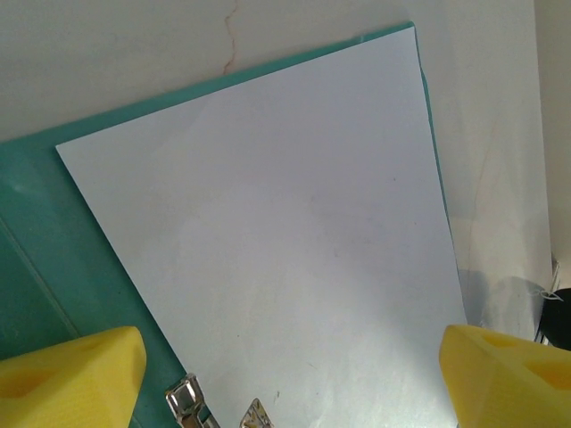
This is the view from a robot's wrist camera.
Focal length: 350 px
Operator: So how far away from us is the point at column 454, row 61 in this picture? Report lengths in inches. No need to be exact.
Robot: 11 inches
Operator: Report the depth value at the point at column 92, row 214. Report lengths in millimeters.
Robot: 97 millimeters
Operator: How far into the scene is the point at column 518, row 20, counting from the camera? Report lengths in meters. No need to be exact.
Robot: 0.39 meters
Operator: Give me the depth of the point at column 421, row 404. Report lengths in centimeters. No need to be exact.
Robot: 25 centimeters
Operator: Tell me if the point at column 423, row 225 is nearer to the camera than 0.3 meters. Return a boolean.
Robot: True
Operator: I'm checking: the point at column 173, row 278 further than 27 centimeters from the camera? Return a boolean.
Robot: False
